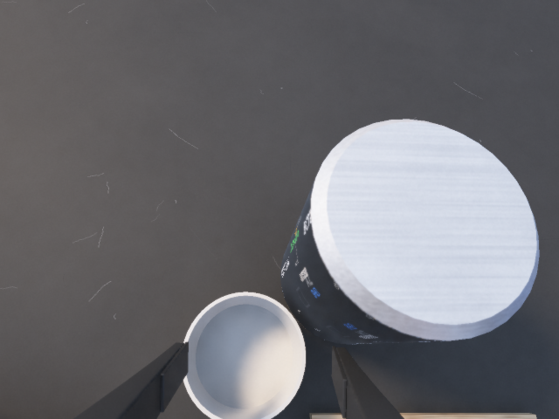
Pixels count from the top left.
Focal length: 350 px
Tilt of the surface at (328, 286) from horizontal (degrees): 90
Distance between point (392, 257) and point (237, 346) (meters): 0.12
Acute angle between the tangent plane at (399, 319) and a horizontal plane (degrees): 45
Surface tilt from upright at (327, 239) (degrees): 46
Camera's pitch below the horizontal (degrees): 68
